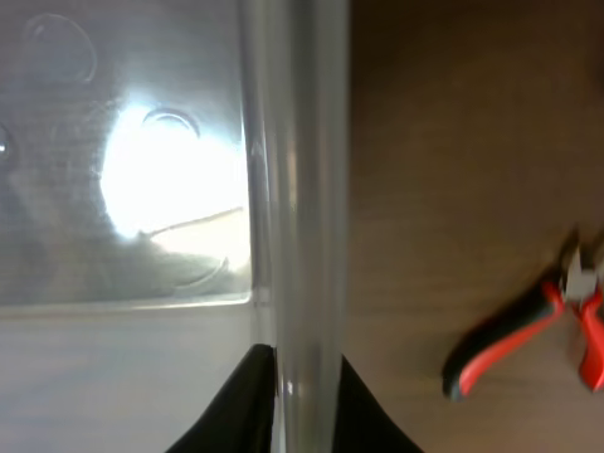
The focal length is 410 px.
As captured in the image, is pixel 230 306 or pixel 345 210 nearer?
pixel 345 210

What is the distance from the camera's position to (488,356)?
7.85 inches

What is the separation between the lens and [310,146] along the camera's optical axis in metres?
0.15

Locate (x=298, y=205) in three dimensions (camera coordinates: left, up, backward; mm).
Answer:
(1, 8, -161)

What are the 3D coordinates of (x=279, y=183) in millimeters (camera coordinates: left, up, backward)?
(8, 16, -154)

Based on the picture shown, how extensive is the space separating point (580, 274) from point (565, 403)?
12.1 cm

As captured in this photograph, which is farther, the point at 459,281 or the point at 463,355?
the point at 463,355

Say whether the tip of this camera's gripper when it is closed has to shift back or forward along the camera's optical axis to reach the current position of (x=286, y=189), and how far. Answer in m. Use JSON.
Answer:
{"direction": "forward", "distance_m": 0.061}

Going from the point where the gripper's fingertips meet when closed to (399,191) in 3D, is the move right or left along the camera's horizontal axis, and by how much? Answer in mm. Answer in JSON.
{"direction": "right", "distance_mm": 41}

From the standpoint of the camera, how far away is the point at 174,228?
6.25 inches

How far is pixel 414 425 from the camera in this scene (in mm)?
254

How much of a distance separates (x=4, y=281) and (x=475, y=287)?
0.676 ft

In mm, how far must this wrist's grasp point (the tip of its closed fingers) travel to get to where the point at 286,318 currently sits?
98

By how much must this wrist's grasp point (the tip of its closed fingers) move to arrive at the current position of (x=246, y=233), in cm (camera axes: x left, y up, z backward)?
(1.9, 3.2, -6.8)

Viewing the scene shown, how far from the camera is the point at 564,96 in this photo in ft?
0.46

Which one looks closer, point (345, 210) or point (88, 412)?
point (345, 210)

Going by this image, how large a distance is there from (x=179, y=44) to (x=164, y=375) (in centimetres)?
16.4

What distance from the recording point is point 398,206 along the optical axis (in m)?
0.16

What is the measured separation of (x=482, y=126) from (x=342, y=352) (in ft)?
0.41

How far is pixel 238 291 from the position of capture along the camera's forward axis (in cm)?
18.0

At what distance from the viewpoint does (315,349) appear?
0.664 feet

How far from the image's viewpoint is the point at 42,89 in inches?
4.92

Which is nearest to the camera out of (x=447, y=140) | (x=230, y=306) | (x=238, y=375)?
(x=238, y=375)

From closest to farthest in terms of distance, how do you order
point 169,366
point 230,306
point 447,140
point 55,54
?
point 55,54, point 447,140, point 230,306, point 169,366

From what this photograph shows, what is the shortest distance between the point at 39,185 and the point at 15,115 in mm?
26

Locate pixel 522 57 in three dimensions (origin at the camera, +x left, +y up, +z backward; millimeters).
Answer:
(-70, 54, -131)

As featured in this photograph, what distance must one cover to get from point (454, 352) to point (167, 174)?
0.17 metres
